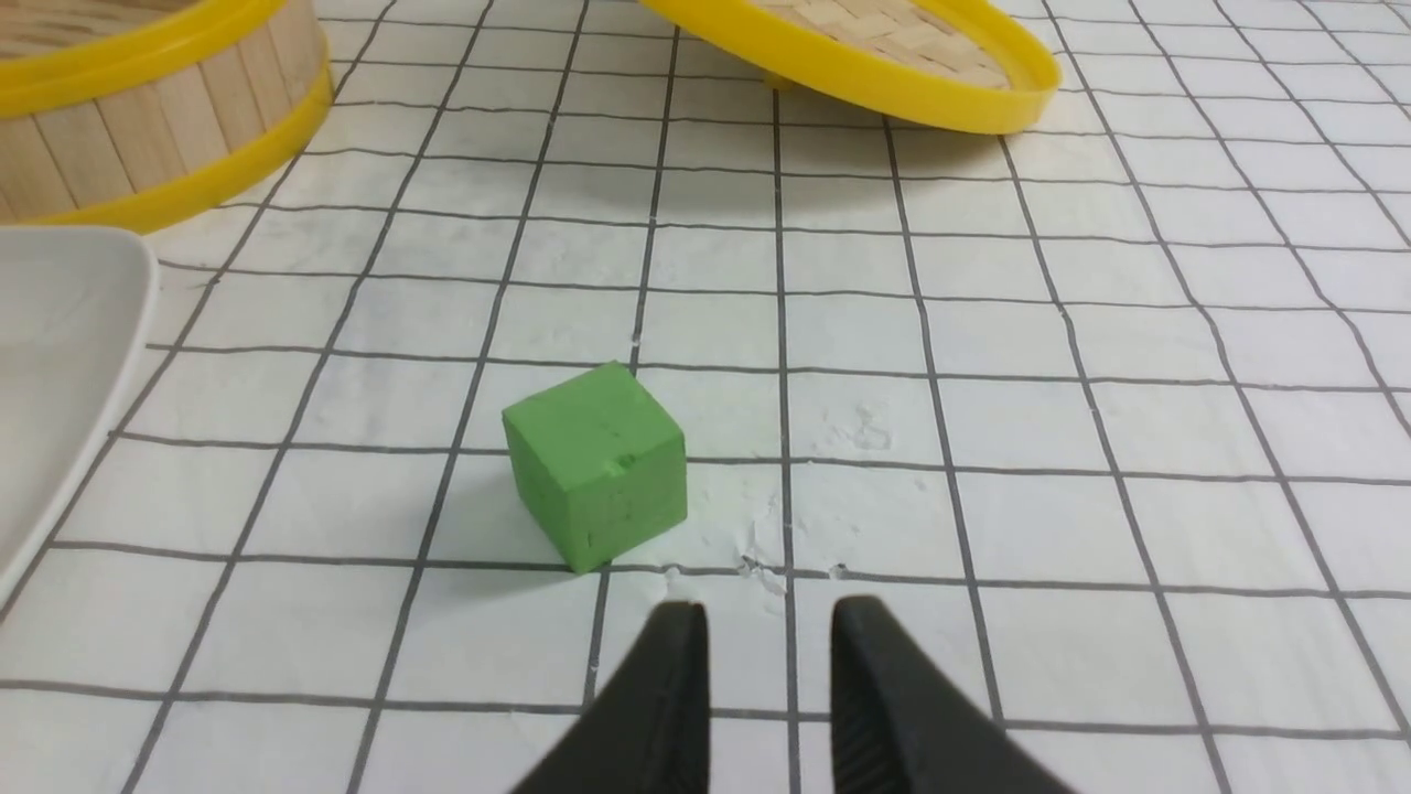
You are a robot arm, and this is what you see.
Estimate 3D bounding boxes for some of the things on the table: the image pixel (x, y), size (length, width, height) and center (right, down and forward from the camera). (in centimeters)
green cube: [598, 462]; [3.6, 3.4, 3.6]; [-2.9, 2.1, 26.2] cm

